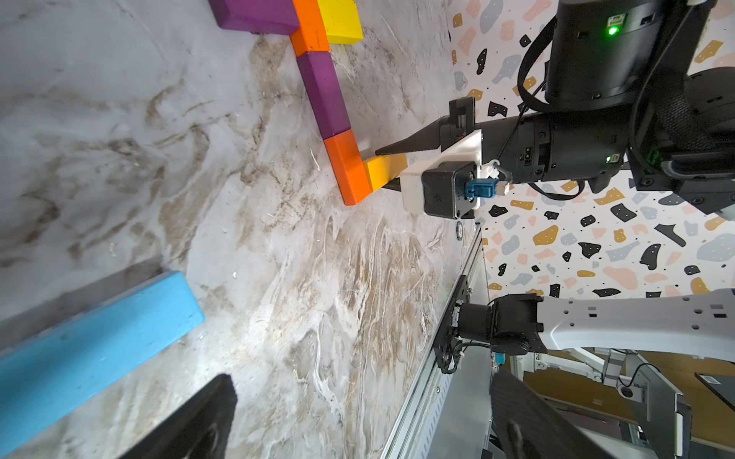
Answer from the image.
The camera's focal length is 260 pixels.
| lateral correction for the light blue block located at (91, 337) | left |
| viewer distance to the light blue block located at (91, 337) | 10.2cm |
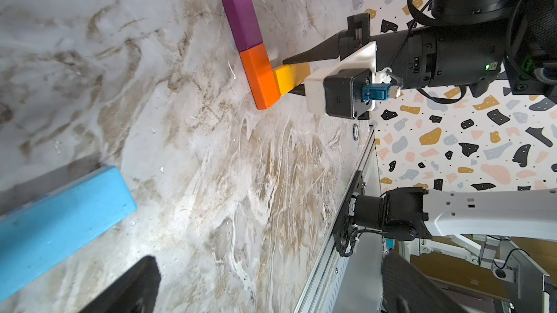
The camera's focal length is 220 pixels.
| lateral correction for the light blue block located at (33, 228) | left |
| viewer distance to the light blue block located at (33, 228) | 10.1cm |
